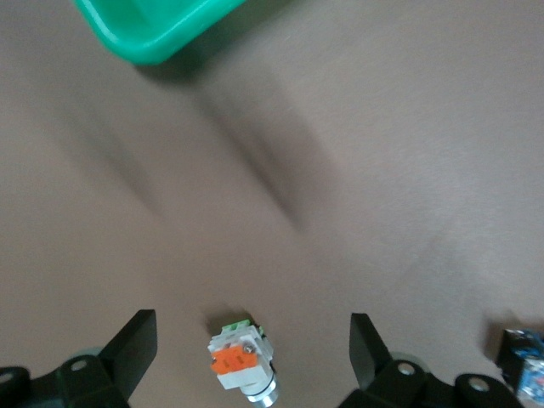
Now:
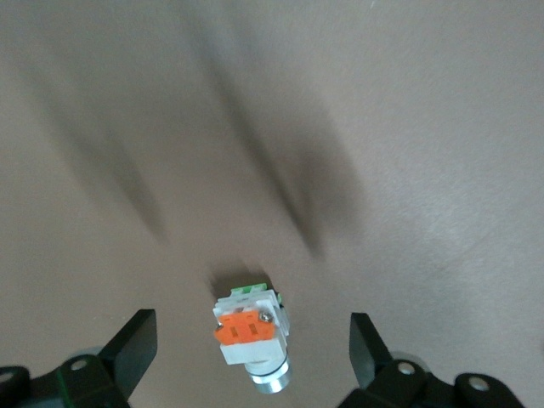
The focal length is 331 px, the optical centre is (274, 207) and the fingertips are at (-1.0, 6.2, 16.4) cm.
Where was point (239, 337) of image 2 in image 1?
[230, 367]
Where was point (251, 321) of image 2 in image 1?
[237, 354]
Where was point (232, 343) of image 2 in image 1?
[226, 373]
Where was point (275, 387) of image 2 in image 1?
[267, 402]
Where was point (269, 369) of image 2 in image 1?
[259, 389]
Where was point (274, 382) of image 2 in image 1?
[266, 399]
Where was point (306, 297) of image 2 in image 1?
[288, 319]
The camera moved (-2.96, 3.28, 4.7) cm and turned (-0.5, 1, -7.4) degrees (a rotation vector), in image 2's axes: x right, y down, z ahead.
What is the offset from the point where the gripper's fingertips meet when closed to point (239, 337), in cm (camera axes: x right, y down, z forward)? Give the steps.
In image 1: (230, 367)
Lens distortion: small
Corrected for the turn = (230, 367) rotated by (0.5, -1, 7.4) degrees = (204, 357)
Shift in x = 204 - 239 = -35 px
Pixels from centre = 204 - 274 = -70 px
Depth = (focal length · move right - pixels from centre · move ahead) / shift = (331 · (-2.96) - (-70) · 4.7) / (-35) = (-979.76 - (-329)) / (-35) = -650.76 / (-35) = 18.6 cm
Right of the camera = (x - centre x) · depth / focal length = (239 - 274) · 18.6 / 331 = -2.0 cm
Down from the camera = (y - centre y) · depth / focal length = (337 - 207) · 18.6 / 331 = 7.3 cm
Offset = (right, down, depth) - fingertips = (-2.0, 7.3, 18.6) - (-1.0, 6.2, 16.4) = (-1.0, 1.1, 2.2) cm
Is that point where the fingertips would close? no
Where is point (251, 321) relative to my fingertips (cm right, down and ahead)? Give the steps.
In image 1: (237, 354)
Lens distortion: small
Corrected for the turn = (237, 354) rotated by (0.5, -1, 7.4) degrees = (213, 345)
Shift in x = 213 - 251 = -38 px
Pixels from centre = 213 - 274 = -61 px
Depth = (focal length · move right - pixels from centre · move ahead) / shift = (331 · (-2.96) - (-61) · 4.7) / (-38) = (-979.76 - (-286.7)) / (-38) = -693.06 / (-38) = 18.2 cm
Right of the camera = (x - centre x) · depth / focal length = (251 - 274) · 18.2 / 331 = -1.3 cm
Down from the camera = (y - centre y) · depth / focal length = (321 - 207) · 18.2 / 331 = 6.3 cm
Offset = (right, down, depth) - fingertips = (-1.3, 6.3, 18.2) - (-1.0, 6.2, 16.4) = (-0.3, 0.1, 1.8) cm
Is that point where the fingertips would close? no
